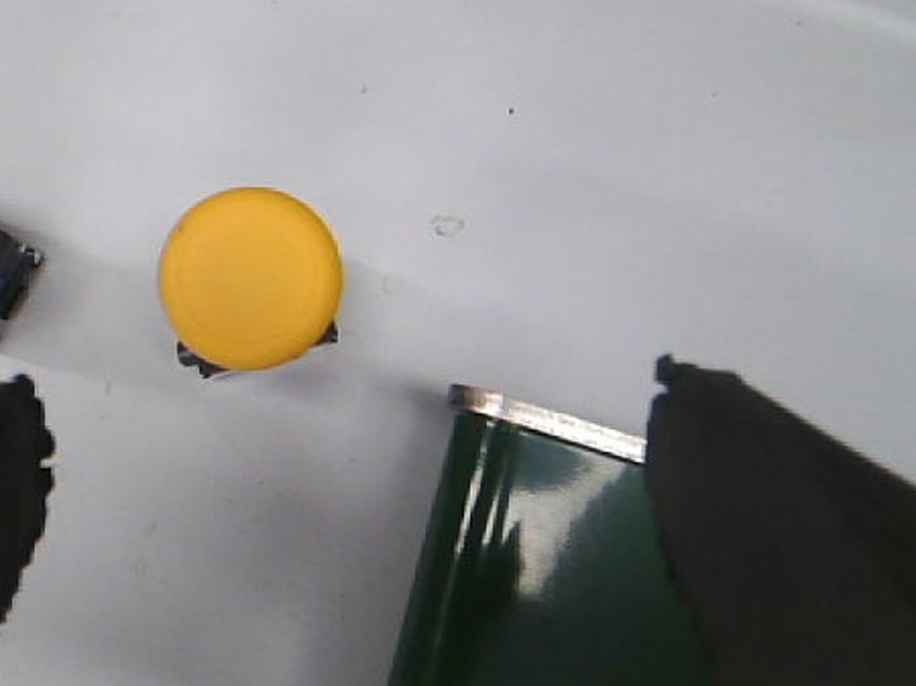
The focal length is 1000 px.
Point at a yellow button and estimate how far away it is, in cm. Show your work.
Position in the image: (251, 271)
Edge pixels: (159, 278), (340, 278)
Span in pixels = 340 − 159 = 181 px
Actual span ≈ 3.7 cm
Depth = focal length × actual span / span in pixels = 1000 × 3.7 / 181 = 20.4 cm
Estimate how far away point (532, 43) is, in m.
0.302
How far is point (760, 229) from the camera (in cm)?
29.3
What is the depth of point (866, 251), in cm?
29.3
